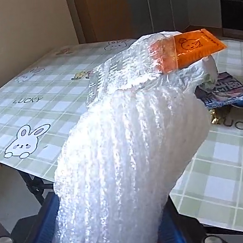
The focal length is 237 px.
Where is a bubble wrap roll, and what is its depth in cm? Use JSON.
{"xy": [126, 170], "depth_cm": 10.4}
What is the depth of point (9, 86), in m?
0.669
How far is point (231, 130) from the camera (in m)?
0.321
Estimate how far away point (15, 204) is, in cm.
95.8
